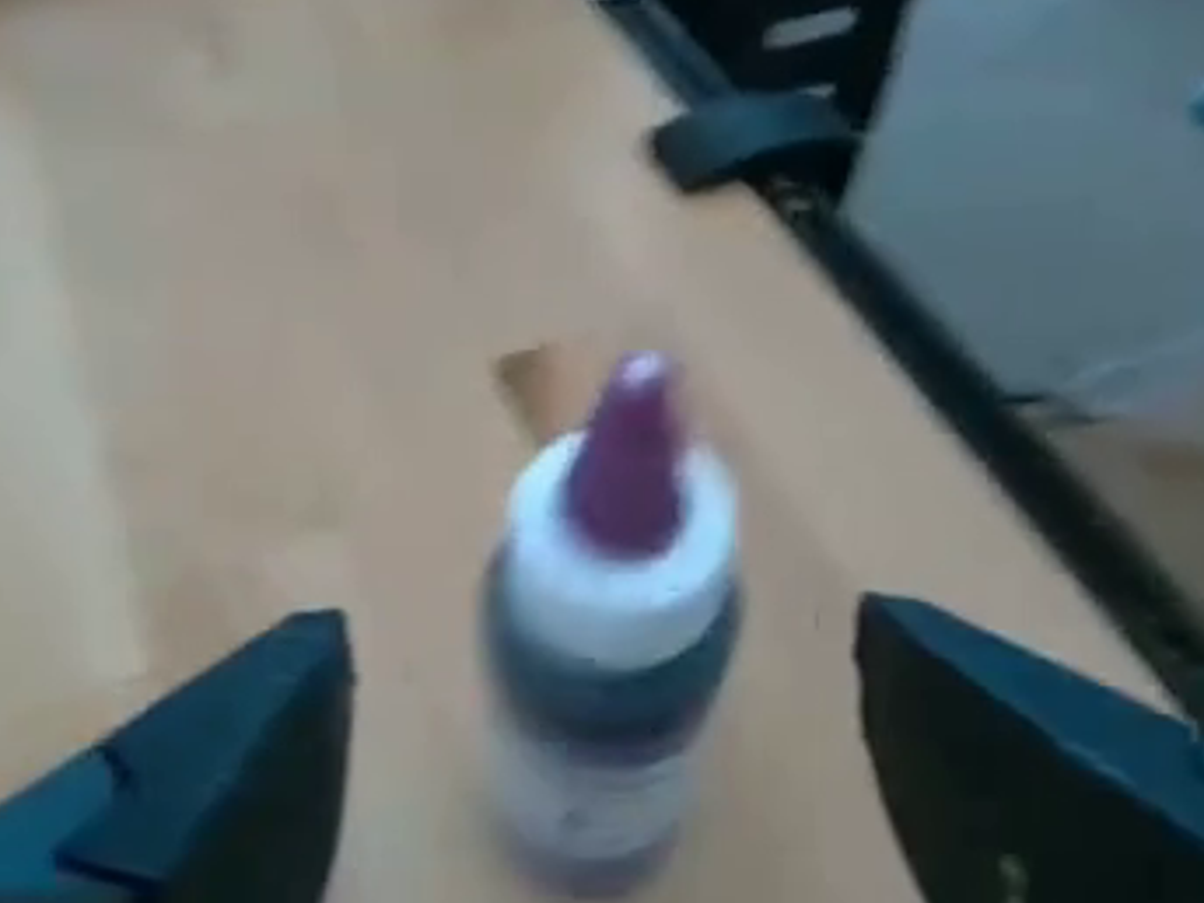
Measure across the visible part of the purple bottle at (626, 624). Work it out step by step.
Real size ≈ 3.3 cm
Endpoints: (488, 624), (736, 624)
Size in pixels = 736 − 488 = 248 px
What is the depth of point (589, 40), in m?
0.377
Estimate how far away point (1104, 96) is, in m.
1.697
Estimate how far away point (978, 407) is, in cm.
27.0
